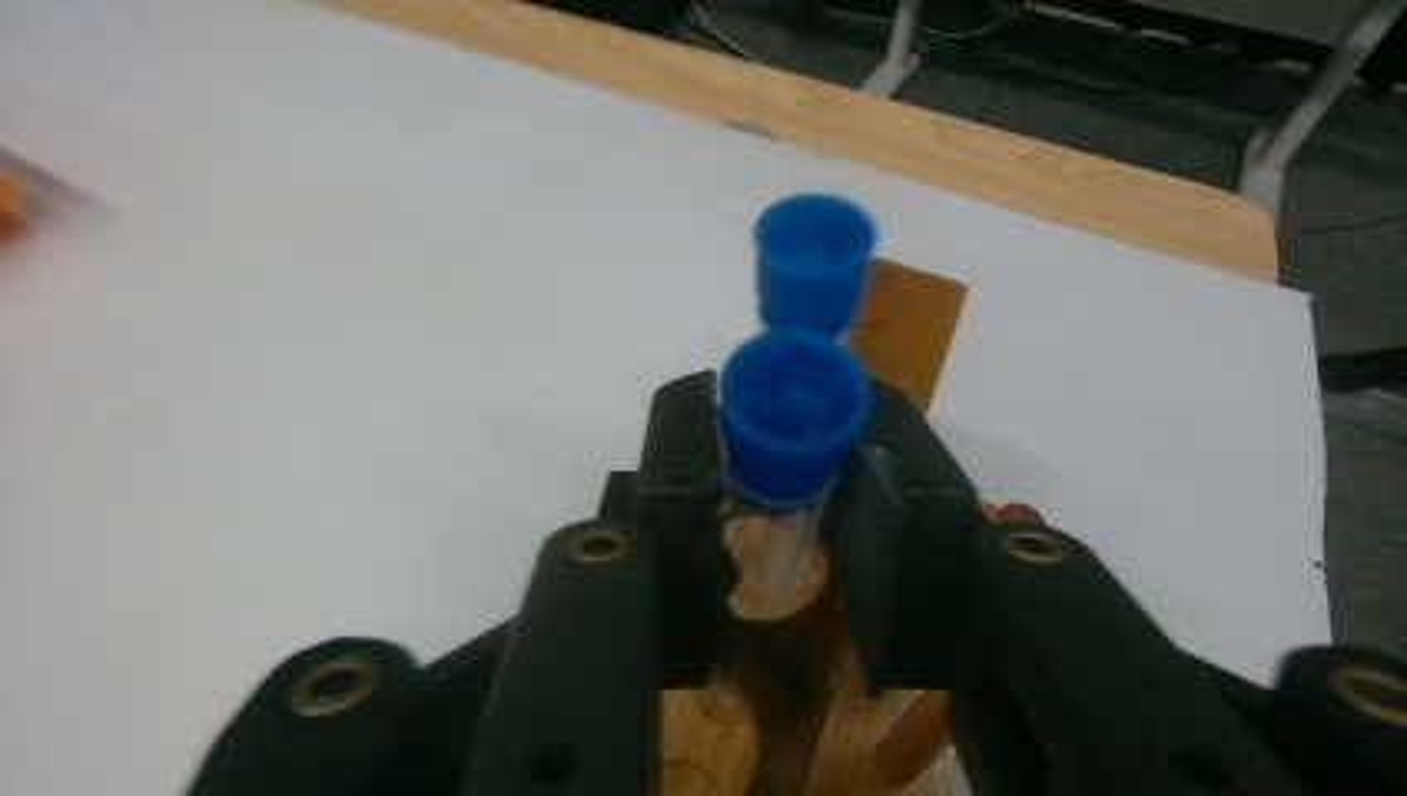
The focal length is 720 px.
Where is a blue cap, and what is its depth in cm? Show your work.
Position in the image: (794, 406)
Edges: (794, 333), (794, 505)
Span in pixels = 505 - 333 = 172 px
Actual span: about 2.1 cm
Depth = focal length * actual span / span in pixels = 720 * 2.1 / 172 = 8.8 cm
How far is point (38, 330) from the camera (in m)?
0.251
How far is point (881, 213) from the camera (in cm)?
30.0
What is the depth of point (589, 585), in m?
0.065
